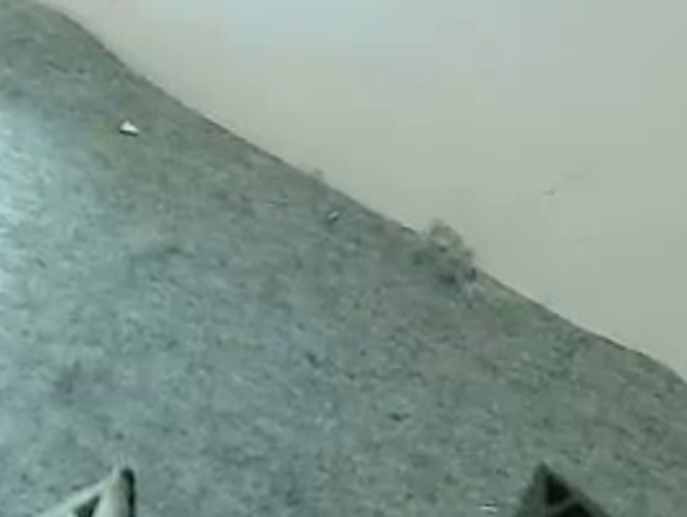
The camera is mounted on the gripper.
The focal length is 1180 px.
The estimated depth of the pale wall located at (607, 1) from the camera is 0.495 meters.
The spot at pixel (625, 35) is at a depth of 0.497 meters.
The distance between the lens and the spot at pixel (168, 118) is 0.563 meters.
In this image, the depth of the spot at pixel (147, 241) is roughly 0.457 meters.
